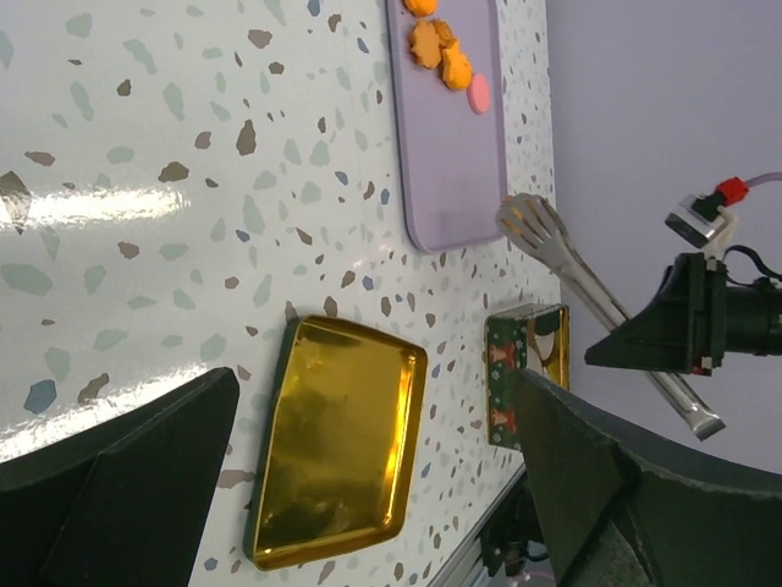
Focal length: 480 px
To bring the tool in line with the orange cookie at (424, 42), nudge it right.
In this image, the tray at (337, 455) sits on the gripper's left.
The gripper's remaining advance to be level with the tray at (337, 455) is 8.2cm.
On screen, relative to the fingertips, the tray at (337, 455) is lower.
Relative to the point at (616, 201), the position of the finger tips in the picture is lower.
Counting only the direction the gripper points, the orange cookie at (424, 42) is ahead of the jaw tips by 39.7cm.
